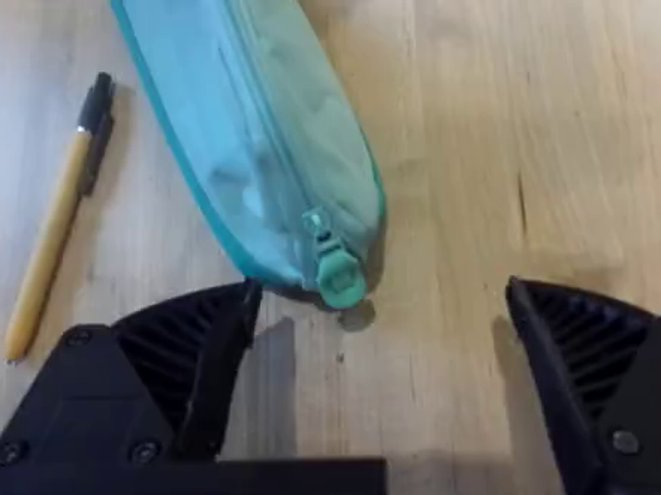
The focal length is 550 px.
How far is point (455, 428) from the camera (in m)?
0.245
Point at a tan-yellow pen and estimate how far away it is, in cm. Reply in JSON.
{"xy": [53, 225], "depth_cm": 26.4}
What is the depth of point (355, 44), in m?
0.296
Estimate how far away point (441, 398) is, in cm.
24.8
